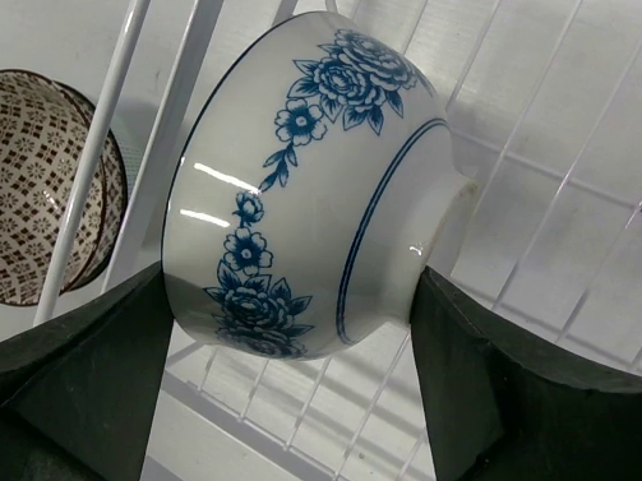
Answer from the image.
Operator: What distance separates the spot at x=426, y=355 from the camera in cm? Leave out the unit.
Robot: 12.8
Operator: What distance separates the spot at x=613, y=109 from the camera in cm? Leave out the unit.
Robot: 22.1
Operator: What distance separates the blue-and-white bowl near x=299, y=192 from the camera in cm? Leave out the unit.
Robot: 11.6
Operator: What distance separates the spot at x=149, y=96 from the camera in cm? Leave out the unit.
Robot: 29.6
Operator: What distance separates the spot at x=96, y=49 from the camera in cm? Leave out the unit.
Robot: 30.5
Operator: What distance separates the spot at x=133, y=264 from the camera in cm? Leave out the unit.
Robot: 19.2
